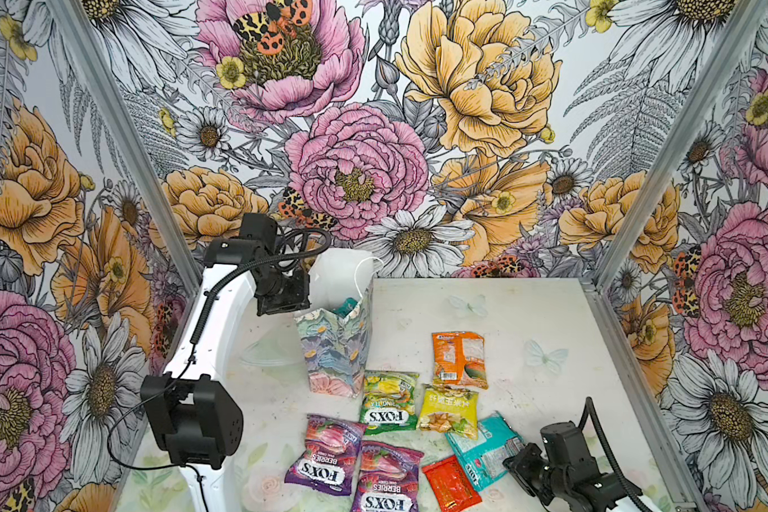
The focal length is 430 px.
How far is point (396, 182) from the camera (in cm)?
103.8
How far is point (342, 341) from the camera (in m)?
0.855
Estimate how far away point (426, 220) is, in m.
1.120
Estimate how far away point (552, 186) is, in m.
1.050
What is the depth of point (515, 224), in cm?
112.4
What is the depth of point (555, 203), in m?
1.085
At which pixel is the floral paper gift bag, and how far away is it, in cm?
(334, 331), 84.8 cm
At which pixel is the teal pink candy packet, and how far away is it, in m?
(341, 314), 0.820 m
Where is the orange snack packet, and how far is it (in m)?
(459, 359), 1.026 m
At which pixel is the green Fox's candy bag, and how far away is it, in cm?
(389, 398), 95.8 cm
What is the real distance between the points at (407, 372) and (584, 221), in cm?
62.4
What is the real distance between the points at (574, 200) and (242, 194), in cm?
83.3
